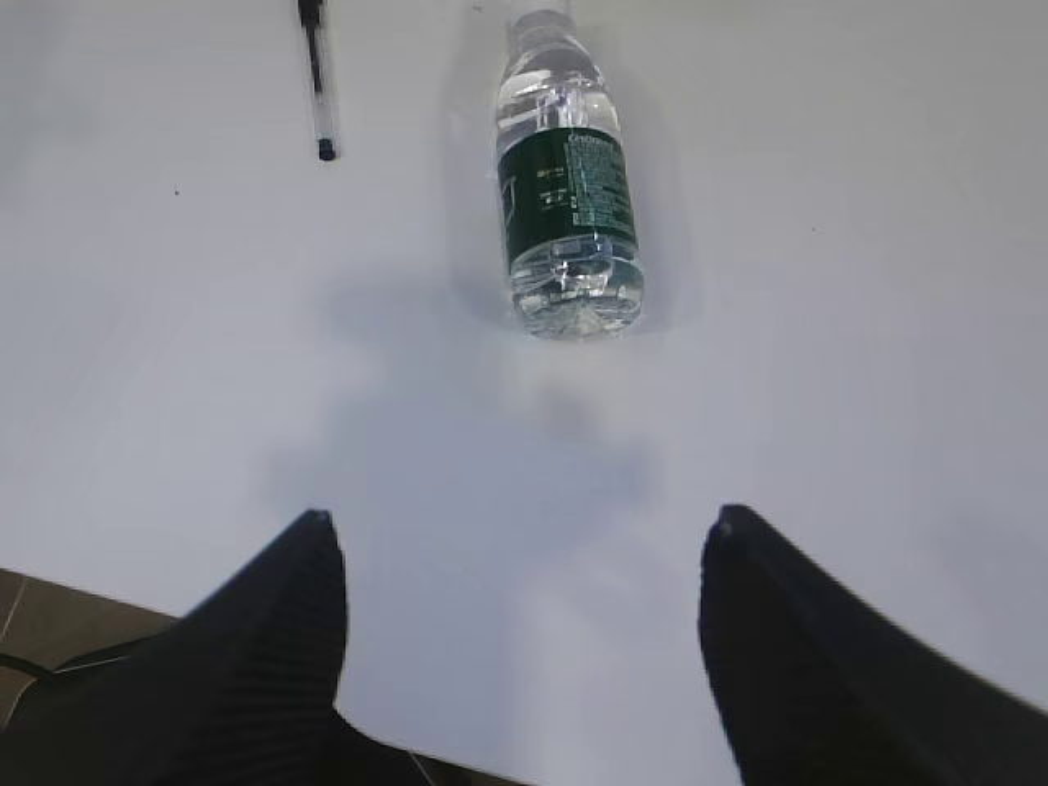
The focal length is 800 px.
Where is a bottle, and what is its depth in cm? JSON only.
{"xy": [577, 279], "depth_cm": 33.7}
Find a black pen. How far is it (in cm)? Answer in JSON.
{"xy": [321, 105], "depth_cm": 42.7}
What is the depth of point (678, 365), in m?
0.38
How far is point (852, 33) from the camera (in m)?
0.44
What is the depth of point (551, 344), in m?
0.39
